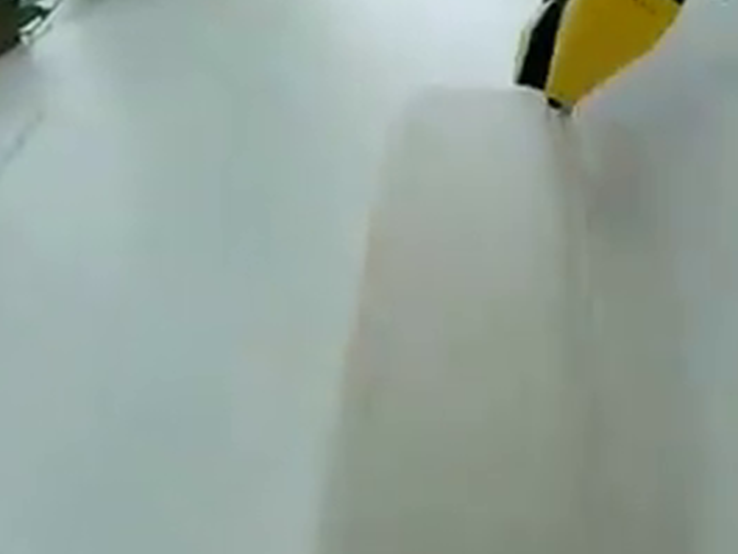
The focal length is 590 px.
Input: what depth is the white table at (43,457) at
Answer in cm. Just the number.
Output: 16.9
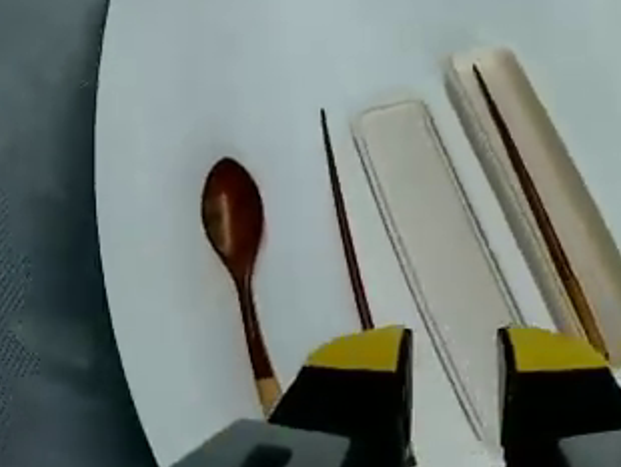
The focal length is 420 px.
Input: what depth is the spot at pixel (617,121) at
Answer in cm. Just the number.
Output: 26.7
